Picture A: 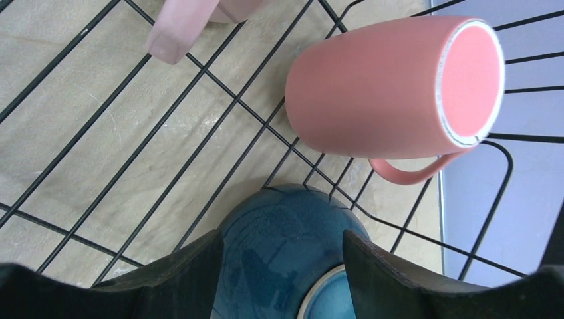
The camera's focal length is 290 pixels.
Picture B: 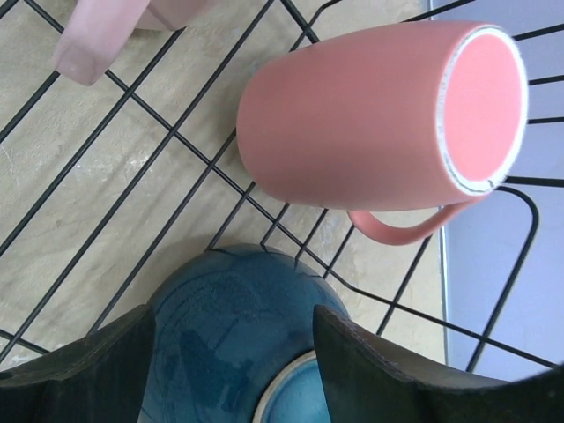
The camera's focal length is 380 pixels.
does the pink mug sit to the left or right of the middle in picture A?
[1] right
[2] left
[1]
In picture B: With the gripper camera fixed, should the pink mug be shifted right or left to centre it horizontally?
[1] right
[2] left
[2]
